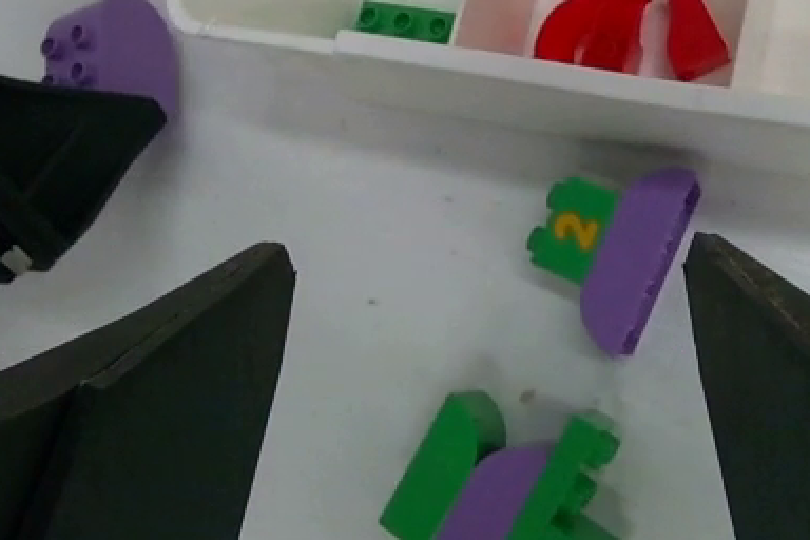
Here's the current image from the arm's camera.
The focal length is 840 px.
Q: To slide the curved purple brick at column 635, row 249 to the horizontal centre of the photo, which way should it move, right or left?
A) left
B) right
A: A)
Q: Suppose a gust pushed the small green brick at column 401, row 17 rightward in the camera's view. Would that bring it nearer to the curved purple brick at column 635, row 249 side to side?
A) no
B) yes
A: B)
